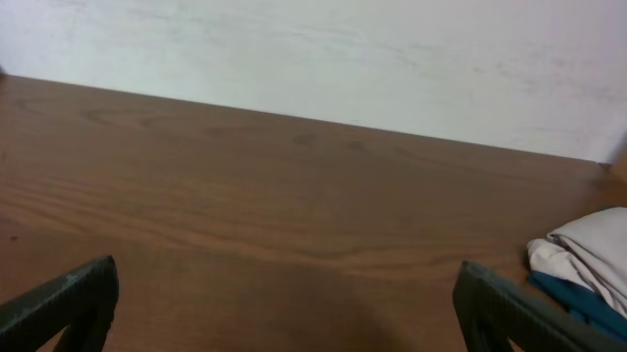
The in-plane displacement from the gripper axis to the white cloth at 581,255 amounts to 27.4 centimeters right and 14.1 centimeters down.
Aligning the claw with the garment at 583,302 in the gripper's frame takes 26.4 centimeters right and 17.0 centimeters down.
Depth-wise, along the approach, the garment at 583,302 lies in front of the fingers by 15.3 centimeters.
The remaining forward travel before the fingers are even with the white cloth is 18.1 centimeters.
